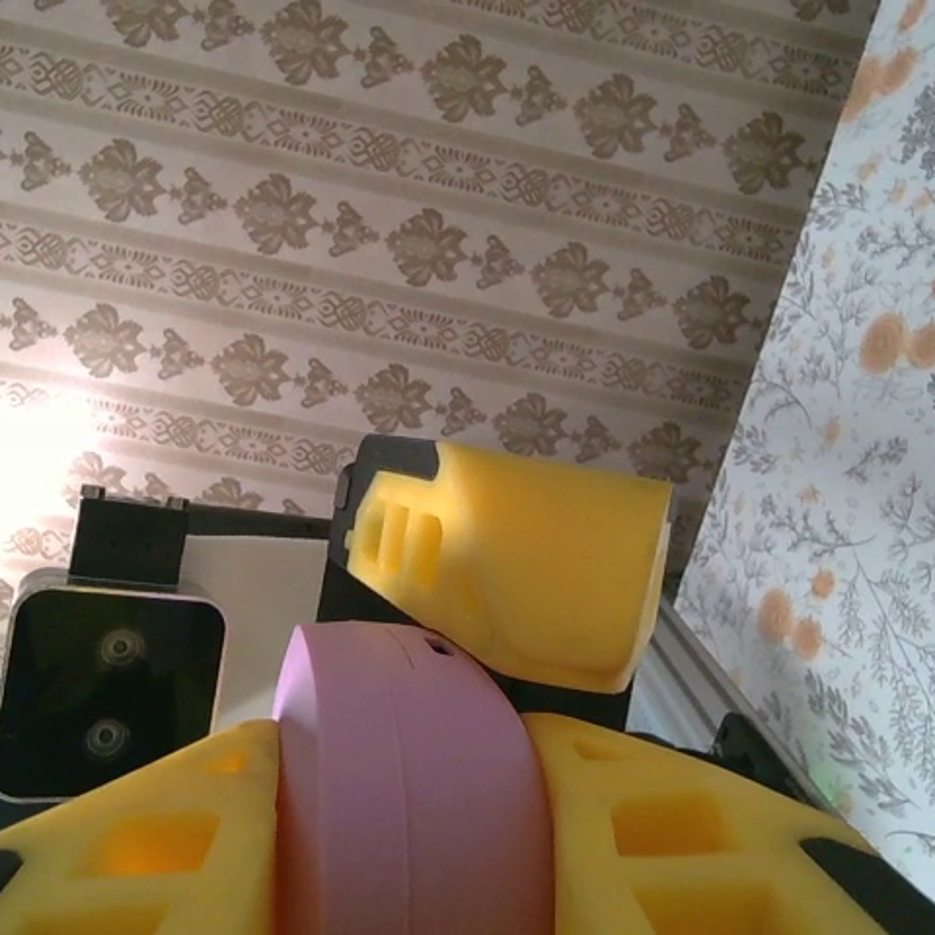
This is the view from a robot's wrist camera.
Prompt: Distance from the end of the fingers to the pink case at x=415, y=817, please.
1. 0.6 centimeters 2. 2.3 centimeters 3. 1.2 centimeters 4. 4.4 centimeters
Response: 2. 2.3 centimeters

